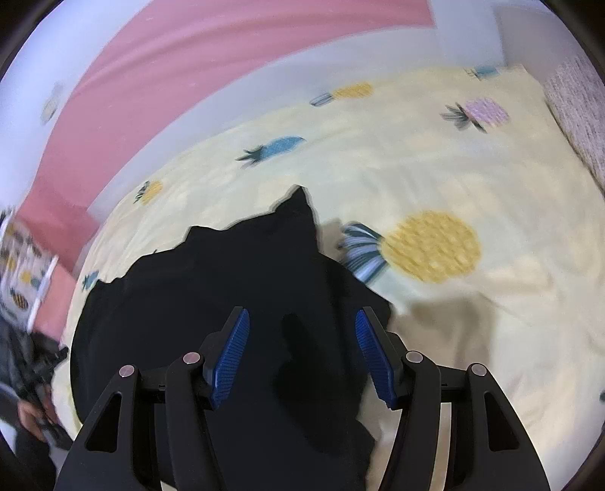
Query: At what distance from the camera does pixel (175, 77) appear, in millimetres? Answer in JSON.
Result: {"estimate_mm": 492}
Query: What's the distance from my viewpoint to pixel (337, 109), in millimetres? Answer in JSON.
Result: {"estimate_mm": 504}
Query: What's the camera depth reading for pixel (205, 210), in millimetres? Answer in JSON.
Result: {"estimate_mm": 485}
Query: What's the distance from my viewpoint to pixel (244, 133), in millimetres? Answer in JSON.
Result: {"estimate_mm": 611}
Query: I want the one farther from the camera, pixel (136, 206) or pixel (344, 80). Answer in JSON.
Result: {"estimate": "pixel (136, 206)"}
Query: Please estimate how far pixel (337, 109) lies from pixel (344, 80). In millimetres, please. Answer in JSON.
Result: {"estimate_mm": 166}
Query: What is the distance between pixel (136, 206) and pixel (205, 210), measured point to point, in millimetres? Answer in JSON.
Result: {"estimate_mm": 463}
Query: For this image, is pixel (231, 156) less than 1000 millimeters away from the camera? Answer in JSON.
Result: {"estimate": true}
